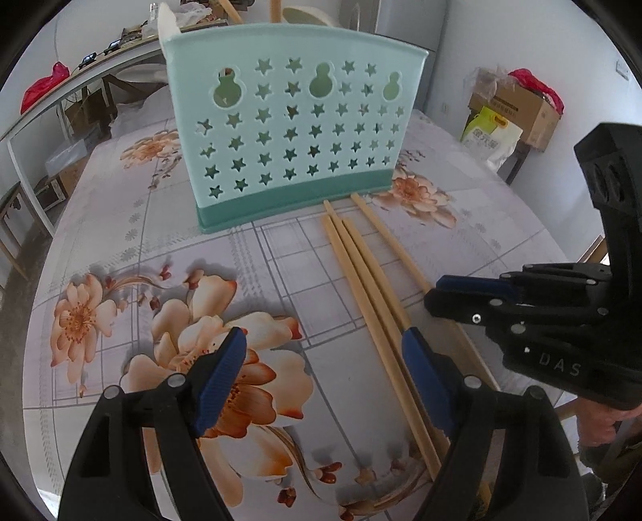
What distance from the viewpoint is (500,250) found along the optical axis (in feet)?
0.655

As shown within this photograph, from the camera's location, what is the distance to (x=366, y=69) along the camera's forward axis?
0.412 ft

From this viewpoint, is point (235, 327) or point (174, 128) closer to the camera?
point (235, 327)

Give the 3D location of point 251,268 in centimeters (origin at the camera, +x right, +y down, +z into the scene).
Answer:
(-4.6, -0.1, 16.0)

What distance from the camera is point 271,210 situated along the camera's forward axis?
0.189 meters

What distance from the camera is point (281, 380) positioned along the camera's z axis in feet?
0.386

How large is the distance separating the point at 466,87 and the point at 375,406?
1.633 metres

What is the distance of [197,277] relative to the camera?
0.151 metres

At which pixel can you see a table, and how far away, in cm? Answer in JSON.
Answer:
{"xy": [501, 224], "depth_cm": 22.9}

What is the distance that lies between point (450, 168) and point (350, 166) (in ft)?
0.655

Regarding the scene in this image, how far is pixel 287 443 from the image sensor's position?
96 mm

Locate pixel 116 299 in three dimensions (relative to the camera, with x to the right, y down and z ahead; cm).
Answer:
(-14.7, 2.1, 13.1)

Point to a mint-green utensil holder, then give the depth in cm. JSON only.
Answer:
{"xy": [297, 132], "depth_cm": 14.9}

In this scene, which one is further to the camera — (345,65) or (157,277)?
(157,277)

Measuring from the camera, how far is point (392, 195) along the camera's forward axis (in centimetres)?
22.9

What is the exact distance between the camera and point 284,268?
6.39 inches

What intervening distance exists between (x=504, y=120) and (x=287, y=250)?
132.6cm

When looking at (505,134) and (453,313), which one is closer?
(453,313)

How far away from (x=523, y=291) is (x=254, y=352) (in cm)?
16.4
